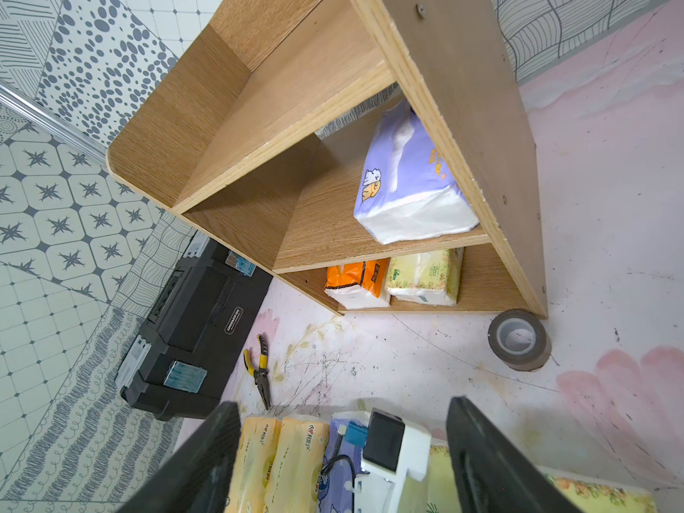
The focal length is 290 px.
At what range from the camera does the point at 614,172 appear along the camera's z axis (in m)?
0.351

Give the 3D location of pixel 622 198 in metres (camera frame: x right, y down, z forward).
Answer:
(0.325, -0.063, 0.333)

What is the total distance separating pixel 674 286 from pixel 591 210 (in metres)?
0.109

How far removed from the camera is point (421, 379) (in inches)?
15.24

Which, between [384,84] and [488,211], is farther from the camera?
[488,211]

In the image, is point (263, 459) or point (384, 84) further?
point (263, 459)

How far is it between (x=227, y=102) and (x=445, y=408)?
1.571ft

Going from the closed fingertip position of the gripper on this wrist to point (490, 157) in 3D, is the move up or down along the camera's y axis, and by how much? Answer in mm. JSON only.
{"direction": "up", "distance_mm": 120}

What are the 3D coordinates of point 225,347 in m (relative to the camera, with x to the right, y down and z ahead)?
(-0.269, 0.195, 0.667)

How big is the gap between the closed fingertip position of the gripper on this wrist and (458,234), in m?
0.191

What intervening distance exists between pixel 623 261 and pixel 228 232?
46.0 cm

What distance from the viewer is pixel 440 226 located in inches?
9.45

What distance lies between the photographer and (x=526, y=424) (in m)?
0.297

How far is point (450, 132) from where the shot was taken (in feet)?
0.525

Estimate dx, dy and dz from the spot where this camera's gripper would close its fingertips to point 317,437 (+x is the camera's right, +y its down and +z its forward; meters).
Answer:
(-0.033, 0.177, 0.293)

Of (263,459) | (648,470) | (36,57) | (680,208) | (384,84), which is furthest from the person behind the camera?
(36,57)

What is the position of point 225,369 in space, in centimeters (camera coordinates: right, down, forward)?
(-27.0, 24.4, 66.9)

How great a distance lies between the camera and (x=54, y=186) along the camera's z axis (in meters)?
0.692

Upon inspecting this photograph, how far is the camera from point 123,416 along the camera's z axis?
67.9 centimetres

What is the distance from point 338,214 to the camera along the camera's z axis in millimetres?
382

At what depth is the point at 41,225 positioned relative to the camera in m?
0.654

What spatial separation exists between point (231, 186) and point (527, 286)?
0.370m

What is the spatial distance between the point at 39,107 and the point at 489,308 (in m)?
1.056

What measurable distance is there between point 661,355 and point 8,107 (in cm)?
121.1

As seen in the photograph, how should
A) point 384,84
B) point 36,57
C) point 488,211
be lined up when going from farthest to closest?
point 36,57 → point 488,211 → point 384,84

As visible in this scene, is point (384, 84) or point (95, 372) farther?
point (95, 372)

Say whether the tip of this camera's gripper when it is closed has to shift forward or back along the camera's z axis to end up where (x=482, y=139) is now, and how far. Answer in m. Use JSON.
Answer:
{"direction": "forward", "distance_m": 0.113}
